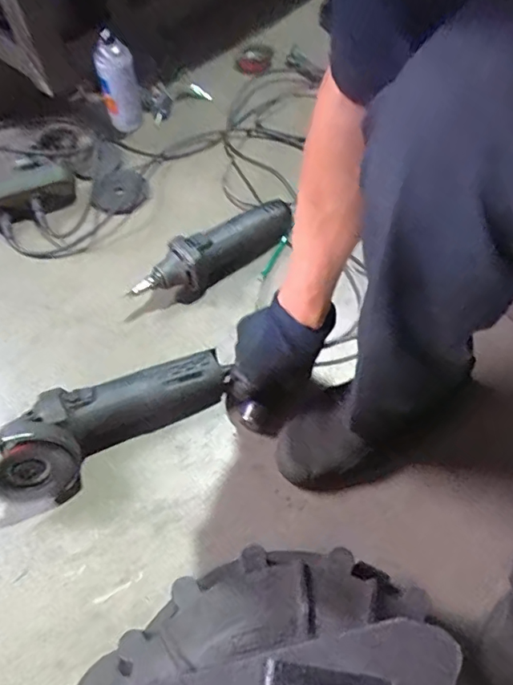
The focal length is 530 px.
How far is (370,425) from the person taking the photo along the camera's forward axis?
1.971ft

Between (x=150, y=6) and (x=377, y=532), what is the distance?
91.7 centimetres

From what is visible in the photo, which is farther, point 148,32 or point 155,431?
point 148,32

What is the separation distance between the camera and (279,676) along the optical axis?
0.944ft

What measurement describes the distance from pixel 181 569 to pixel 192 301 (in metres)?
0.356

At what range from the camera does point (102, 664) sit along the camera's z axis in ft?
1.655

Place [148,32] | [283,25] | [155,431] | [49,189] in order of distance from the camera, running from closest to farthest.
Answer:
1. [155,431]
2. [49,189]
3. [148,32]
4. [283,25]

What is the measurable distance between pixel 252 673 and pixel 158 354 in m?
0.437

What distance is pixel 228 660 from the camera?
383 mm

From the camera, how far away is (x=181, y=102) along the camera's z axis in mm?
989

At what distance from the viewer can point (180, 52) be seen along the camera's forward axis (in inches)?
39.60

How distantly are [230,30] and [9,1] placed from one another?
46.8cm

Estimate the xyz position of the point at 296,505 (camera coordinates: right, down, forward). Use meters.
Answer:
(0.047, 0.189, 0.612)

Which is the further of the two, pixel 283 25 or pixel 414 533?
pixel 283 25

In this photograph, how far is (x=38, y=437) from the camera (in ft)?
1.836

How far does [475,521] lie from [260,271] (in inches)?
17.15

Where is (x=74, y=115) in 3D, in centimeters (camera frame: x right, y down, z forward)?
(-33.2, -41.3, 96.2)

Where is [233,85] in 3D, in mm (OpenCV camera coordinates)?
(-43, -488, 1003)

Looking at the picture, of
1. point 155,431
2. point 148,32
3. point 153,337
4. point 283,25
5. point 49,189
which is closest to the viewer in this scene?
point 155,431

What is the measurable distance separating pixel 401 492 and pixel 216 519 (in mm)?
222

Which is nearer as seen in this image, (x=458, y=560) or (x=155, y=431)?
(x=458, y=560)

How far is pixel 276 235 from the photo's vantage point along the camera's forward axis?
80.3cm

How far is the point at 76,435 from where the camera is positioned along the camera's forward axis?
60.3 cm
